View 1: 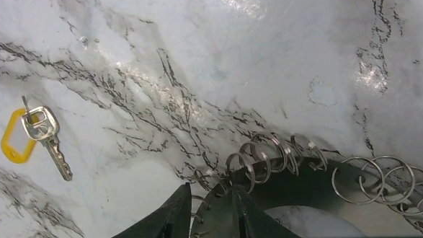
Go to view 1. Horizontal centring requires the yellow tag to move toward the right.
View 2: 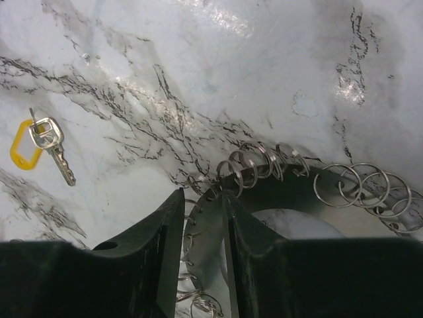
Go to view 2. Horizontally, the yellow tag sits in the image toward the left.
